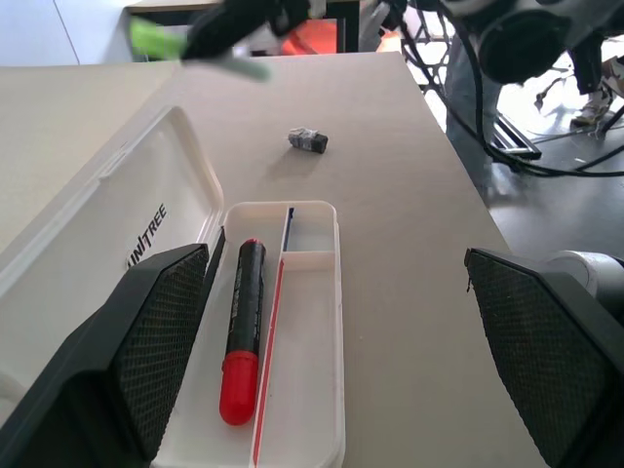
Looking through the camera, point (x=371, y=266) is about 253 millimeters away.
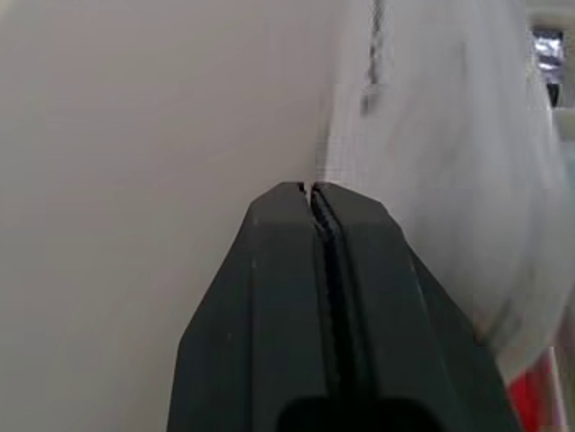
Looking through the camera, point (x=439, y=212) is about 95 millimeters away.
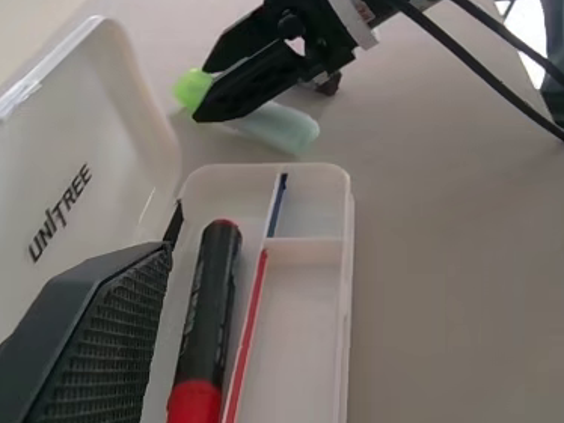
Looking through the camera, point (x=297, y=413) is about 198 millimeters away.
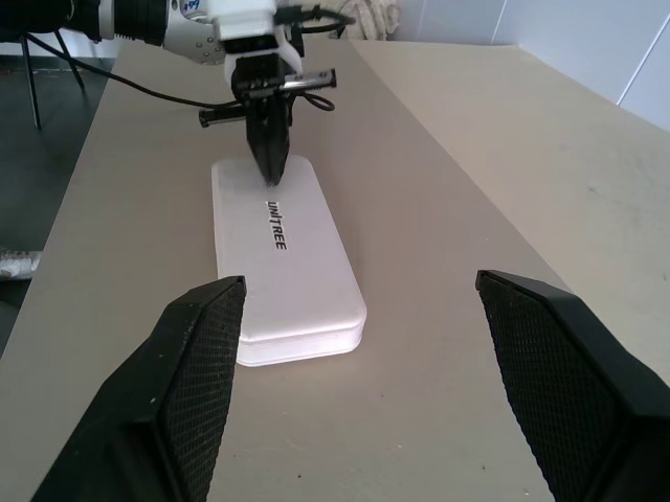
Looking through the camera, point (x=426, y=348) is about 271 millimeters away.
